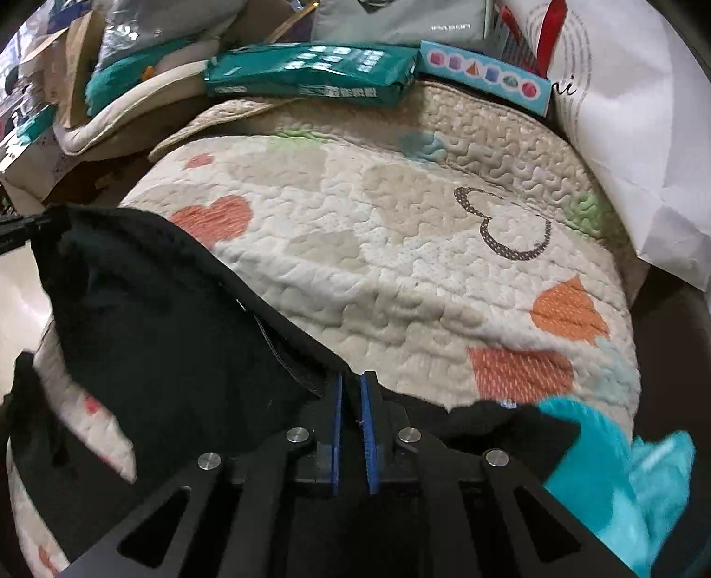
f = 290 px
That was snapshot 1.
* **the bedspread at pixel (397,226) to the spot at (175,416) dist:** 8.7 inches
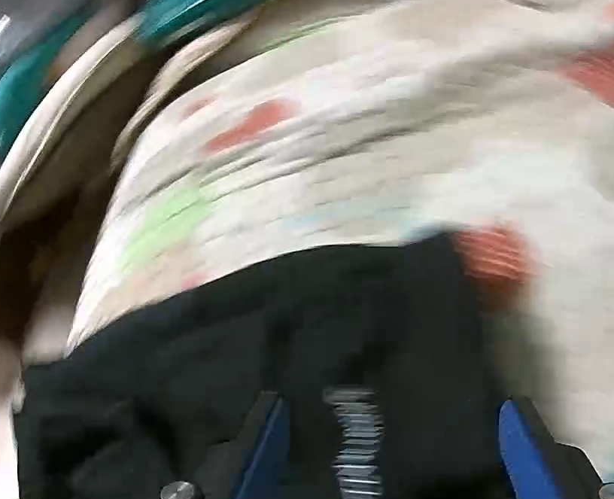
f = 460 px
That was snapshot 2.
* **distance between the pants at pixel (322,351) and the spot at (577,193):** 6.0 inches
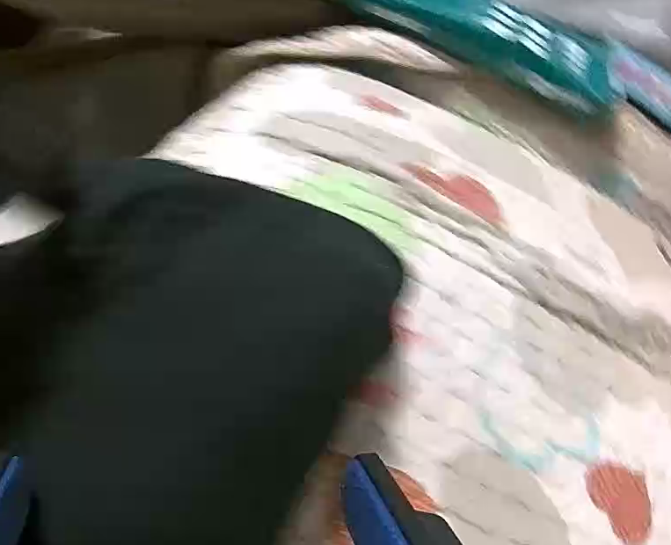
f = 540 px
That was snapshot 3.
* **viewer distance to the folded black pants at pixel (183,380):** 6.1 inches
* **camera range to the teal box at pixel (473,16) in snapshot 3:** 21.5 inches
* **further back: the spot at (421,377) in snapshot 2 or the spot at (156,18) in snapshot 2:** the spot at (156,18) in snapshot 2
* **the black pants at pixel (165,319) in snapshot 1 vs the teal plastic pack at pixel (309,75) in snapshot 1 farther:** the teal plastic pack
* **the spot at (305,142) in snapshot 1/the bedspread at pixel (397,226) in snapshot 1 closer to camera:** the bedspread at pixel (397,226) in snapshot 1
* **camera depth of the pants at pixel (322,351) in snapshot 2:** 7.3 inches
